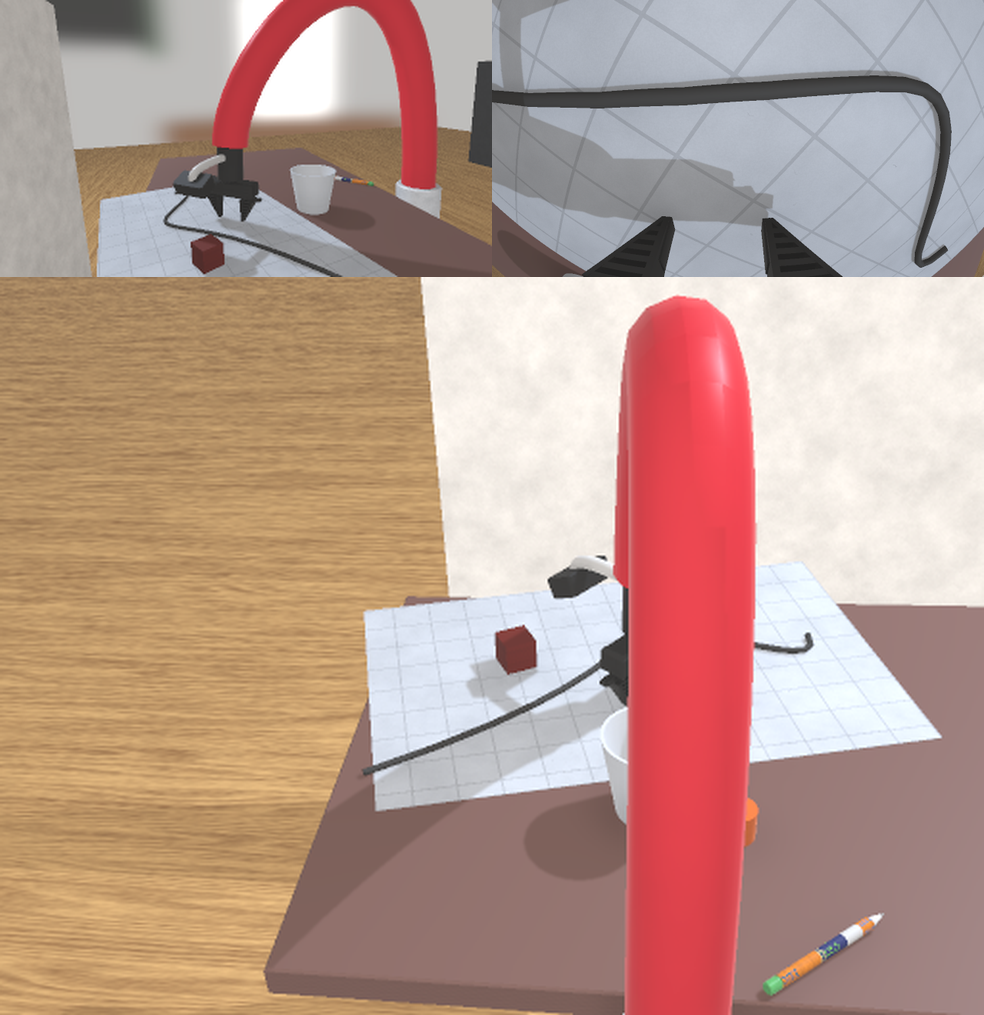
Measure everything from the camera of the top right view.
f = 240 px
Looking through the camera, the spot at (899, 112) is about 9.3 cm away.
The spot at (975, 35) lies at roughly 7.3 cm from the camera.
When the spot at (802, 164) and the spot at (791, 11) are compared by distance to the camera, the closer is the spot at (791, 11).
The spot at (786, 68) has a depth from the camera of 8.5 cm.
The spot at (886, 5) has a depth from the camera of 7.3 cm.
